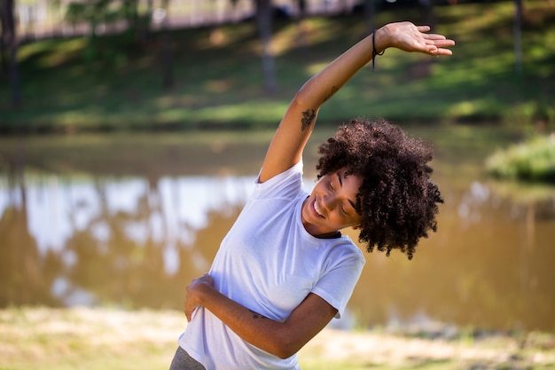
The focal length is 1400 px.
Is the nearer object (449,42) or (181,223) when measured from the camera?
(449,42)

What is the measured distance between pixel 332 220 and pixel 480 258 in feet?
55.3

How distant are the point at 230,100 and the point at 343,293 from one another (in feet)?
171

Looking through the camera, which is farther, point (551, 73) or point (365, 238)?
point (551, 73)

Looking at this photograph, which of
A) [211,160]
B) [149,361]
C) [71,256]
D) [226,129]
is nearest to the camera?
[149,361]

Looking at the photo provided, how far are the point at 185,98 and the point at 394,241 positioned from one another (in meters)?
54.0

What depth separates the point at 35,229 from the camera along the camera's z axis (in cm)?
2613

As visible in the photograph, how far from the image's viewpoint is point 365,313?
1699 cm

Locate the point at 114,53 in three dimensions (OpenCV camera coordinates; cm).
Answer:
(-765, -617, 6571)

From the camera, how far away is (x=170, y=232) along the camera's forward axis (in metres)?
25.5

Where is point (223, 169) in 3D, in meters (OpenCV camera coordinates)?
(-1.37, -0.41, 35.79)

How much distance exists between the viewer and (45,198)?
3153 cm

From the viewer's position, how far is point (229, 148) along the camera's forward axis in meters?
41.8

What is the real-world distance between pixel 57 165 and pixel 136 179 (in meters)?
5.24

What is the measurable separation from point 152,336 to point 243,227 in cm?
841

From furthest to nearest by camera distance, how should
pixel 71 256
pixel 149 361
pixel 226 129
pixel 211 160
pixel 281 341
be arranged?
pixel 226 129 > pixel 211 160 > pixel 71 256 > pixel 149 361 > pixel 281 341

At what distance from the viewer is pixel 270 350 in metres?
4.16

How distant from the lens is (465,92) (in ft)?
167

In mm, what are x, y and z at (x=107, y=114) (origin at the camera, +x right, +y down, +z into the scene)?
(-6722, -2773, 55342)

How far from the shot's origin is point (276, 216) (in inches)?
176

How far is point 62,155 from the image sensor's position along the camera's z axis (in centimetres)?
4209

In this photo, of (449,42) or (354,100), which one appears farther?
(354,100)

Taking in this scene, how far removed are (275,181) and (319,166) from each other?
0.58ft
